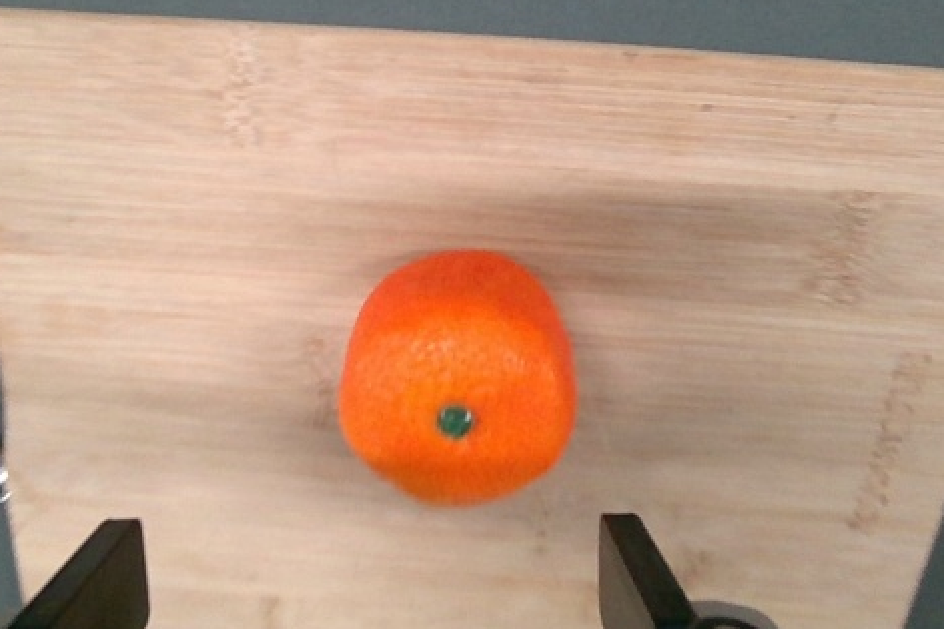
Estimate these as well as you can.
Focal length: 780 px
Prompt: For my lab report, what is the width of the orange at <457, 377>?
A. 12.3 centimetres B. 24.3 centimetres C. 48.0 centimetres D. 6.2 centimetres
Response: D. 6.2 centimetres

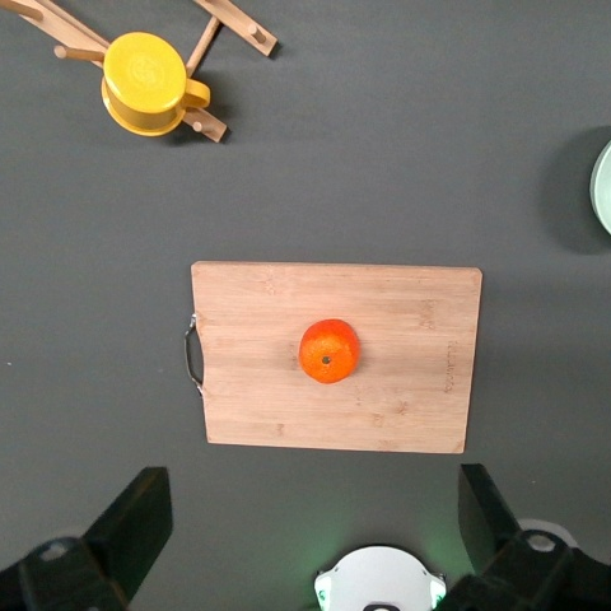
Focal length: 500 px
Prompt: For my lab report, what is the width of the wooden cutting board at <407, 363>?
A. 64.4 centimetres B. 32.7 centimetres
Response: B. 32.7 centimetres

